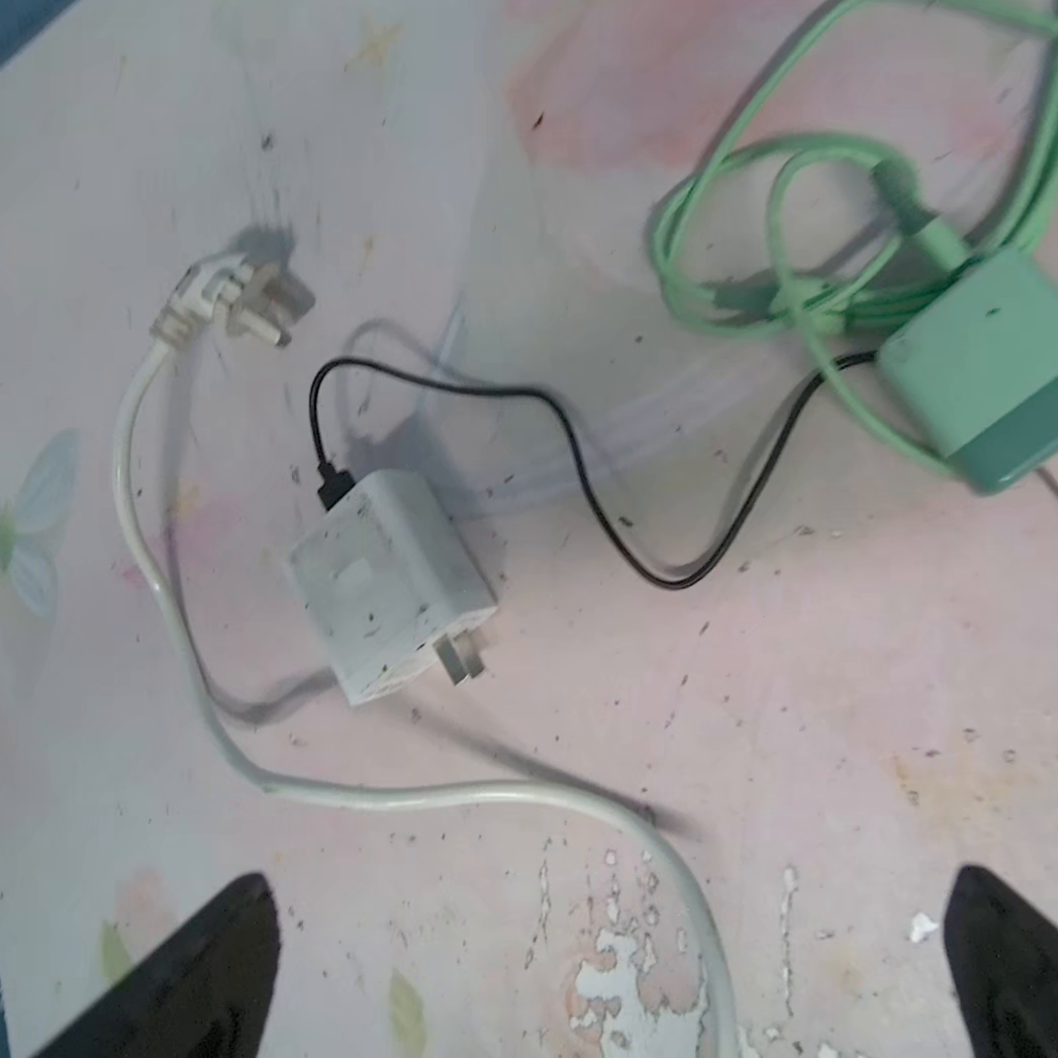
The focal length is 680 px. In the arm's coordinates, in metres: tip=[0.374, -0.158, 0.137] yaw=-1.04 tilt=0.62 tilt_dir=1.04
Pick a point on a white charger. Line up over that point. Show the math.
White charger: pixel (392, 581)
Going straight down, the gripper lands at: (733, 706)
Offset right in the picture ≈ -0.108 m
Offset up in the picture ≈ 0.038 m
Picture right, in the arm's axes = (cos(yaw), sin(yaw)) = (cos(-1.04), sin(-1.04)) = (0.506, -0.862)
Picture up, in the arm's axes = (-sin(yaw), cos(yaw)) = (0.862, 0.506)
Move = offset right · picture right + offset up · picture up = -0.108 · (0.506, -0.862) + 0.038 · (0.862, 0.506) = (-0.022, 0.112) m
New position = tip + move = (0.374, -0.158) + (-0.022, 0.112) = (0.352, -0.046) m
Length of the move = √((-0.022)² + 0.112²) = 0.114 m
Lined up before moving (within 0.02 m)? 0.114 ≥ 0.02, so no
